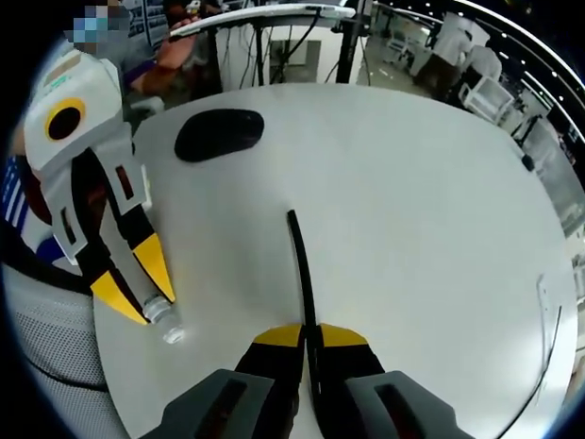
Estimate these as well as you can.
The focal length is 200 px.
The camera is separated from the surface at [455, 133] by 0.27 m.
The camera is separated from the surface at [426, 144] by 0.23 m.
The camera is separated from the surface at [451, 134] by 0.26 m.
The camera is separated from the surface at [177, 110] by 0.25 m.
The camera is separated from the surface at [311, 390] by 0.10 m.
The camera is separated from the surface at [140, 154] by 0.20 m.
